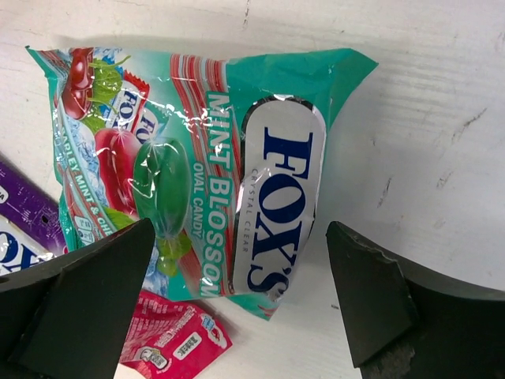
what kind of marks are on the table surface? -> the whitish surface has scattered dark scuffs and scratches.
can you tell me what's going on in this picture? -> a dark two-fingered gripper is hovering over a few shiny candy packets lying on a scuffed, whitish surface.
Which way to the small pink packet near (x=170, y=335) from the tool tip, left or right? Answer in JSON. -> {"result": "left"}
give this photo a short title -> gripper over candy bags
which way to nudge the arm for the green candy bag near (x=197, y=181), left or right
Answer in JSON. -> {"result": "left"}
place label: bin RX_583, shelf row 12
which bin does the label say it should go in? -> bin RX_583
